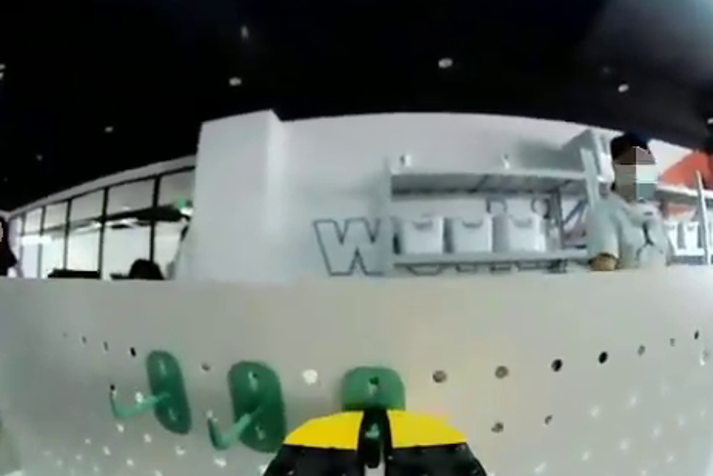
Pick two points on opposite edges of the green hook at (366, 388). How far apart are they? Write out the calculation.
Physical size ≈ 2.5 cm
Opposite edges: (340, 389), (404, 387)
Size in the image = √((404 − 340)² + (389 − 387)²) = 64 px
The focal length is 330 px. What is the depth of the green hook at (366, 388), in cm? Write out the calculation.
Depth = focal length × physical size ÷ size in the image = 330 × 2.5 ÷ 64 = 12.9 cm
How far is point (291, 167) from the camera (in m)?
2.74
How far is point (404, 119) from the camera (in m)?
2.70
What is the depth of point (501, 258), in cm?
198.0
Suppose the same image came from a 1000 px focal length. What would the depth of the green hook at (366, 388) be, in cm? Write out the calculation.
Depth = focal length × physical size ÷ size in the image = 1000 × 2.5 ÷ 64 = 39.1 cm
